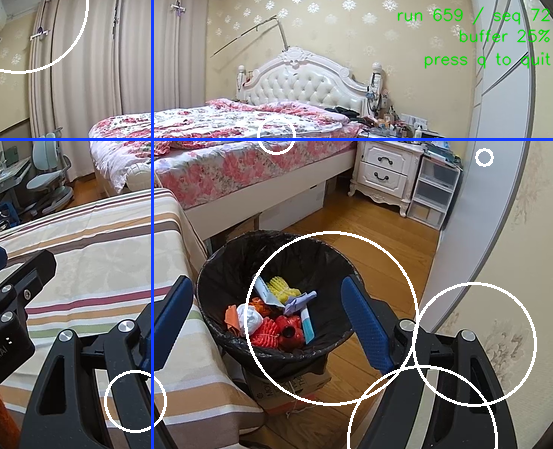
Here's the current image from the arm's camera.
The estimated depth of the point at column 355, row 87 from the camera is one hundred seventy-nine centimetres.
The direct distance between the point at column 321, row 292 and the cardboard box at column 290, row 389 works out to twenty-four centimetres.
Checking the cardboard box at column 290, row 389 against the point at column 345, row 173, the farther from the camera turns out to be the point at column 345, row 173.
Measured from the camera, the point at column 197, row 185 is eighty-one centimetres away.
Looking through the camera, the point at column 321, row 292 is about forty-three centimetres away.
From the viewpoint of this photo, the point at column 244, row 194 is one hundred three centimetres away.
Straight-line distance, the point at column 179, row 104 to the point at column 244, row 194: two hundred fifty-one centimetres.
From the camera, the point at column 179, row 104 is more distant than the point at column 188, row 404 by two hundred fifty-two centimetres.
